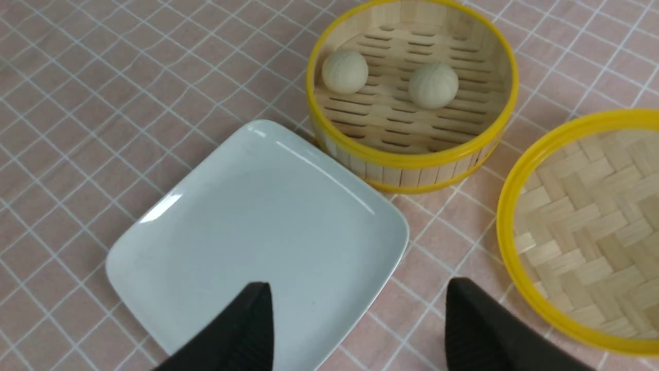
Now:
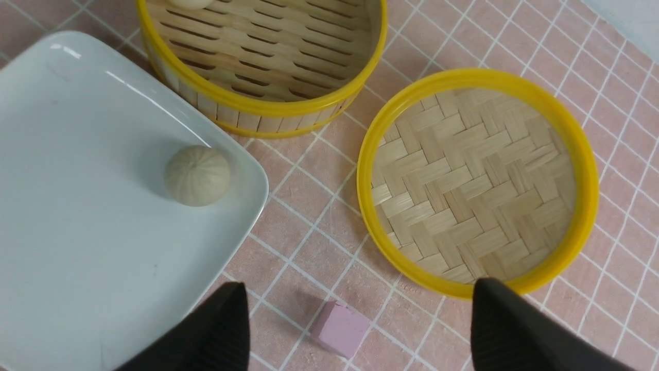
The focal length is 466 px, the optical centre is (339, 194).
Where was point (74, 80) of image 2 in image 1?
[260, 155]
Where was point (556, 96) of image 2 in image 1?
out of view
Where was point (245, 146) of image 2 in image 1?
[390, 200]
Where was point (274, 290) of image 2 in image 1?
[416, 334]
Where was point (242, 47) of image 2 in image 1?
[387, 118]
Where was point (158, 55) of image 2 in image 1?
[322, 130]
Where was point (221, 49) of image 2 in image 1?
[370, 121]
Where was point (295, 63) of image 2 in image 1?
[433, 126]
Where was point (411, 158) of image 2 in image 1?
[556, 205]
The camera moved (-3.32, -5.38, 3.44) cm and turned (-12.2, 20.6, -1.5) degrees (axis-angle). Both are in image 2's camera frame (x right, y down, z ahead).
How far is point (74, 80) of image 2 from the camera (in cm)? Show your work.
In image 1: (260, 155)
Lens distortion: small
With the camera's turn undone = (260, 155) rotated by (12.2, -20.6, 1.5) degrees = (61, 32)
Disparity in y = 32 - 80 = -48 px
Pixels from centre = 32 - 194 = -162 px
Depth = (focal length * move down - pixels from centre * move ahead) / disparity = (466 * (-5.38) - (-162) * 3.44) / (-48) = (-2507.08 - (-557.28)) / (-48) = -1949.8 / (-48) = 40.6 cm
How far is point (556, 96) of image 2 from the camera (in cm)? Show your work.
In image 1: out of view, so can't triangulate
Depth by eye ≈ 55.9 cm
